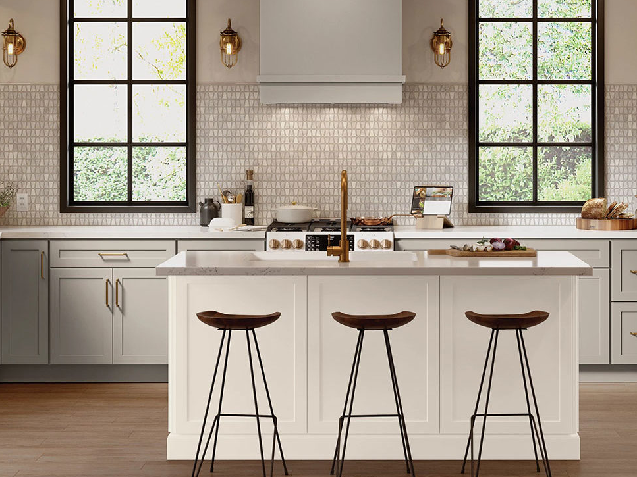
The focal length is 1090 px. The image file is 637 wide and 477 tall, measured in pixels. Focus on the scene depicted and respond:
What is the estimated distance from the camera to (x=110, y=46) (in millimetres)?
7319

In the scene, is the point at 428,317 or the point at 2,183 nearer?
the point at 428,317

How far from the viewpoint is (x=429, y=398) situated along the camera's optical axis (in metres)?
4.96

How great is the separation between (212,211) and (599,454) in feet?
10.2

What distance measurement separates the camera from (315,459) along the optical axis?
5044 millimetres

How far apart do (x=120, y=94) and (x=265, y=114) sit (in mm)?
977

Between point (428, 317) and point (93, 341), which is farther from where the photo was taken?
point (93, 341)

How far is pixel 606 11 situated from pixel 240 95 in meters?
2.49

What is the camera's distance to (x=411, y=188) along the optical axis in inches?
286

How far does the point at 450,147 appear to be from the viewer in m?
7.21

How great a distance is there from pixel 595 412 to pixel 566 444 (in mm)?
1063

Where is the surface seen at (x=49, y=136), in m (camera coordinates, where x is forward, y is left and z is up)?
(7.32, 1.77, 0.68)

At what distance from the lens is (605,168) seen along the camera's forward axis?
23.5ft

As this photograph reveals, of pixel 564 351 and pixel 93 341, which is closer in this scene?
pixel 564 351

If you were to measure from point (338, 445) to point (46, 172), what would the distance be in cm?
357

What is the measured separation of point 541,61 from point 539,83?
0.49 ft

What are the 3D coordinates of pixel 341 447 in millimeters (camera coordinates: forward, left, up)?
(4883, -104, -932)

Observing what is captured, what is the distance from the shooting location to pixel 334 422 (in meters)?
4.99

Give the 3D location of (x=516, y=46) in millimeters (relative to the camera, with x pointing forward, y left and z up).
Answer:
(7213, -1323, 1284)

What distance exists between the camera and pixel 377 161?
23.7 ft

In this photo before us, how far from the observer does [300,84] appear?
6.79 metres
